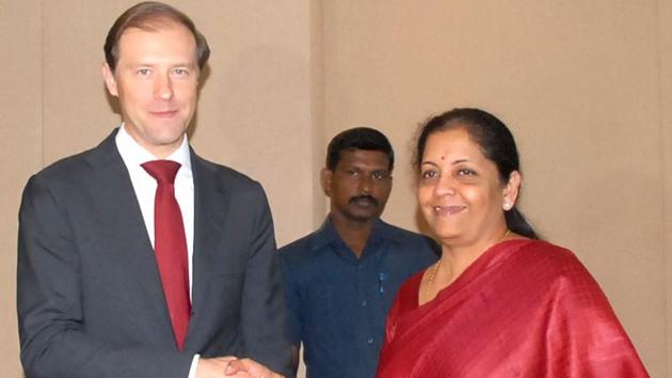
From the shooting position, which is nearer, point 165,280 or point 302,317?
point 165,280

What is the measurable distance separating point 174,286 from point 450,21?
2.62 metres

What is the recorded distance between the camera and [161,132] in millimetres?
2406

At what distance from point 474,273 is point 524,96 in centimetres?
225

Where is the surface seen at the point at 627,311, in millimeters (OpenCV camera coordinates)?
(1251, 524, 4625)

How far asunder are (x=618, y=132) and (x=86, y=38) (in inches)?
89.0

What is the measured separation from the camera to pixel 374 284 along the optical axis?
382 centimetres

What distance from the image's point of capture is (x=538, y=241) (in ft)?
8.40

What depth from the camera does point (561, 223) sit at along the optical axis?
15.2 ft

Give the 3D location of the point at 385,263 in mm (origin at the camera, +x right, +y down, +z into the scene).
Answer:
(178, 266, 3875)

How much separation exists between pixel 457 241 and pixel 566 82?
88.1 inches

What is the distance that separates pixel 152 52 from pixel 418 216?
2411 millimetres

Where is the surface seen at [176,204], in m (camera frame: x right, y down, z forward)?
(-0.36, 0.03, 2.44)

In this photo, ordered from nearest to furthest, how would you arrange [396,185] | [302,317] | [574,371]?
[574,371] → [302,317] → [396,185]

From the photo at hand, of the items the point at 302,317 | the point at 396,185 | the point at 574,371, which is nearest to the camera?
the point at 574,371

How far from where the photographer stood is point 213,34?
13.3ft

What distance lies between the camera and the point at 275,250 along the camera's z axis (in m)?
2.64

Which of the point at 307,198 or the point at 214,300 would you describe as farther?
the point at 307,198

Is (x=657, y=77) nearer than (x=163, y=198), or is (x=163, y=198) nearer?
(x=163, y=198)

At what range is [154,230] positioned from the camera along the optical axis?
7.88 ft

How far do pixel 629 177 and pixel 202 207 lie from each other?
8.81ft

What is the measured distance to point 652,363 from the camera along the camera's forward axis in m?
4.62

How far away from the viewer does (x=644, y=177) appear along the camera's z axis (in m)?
4.65
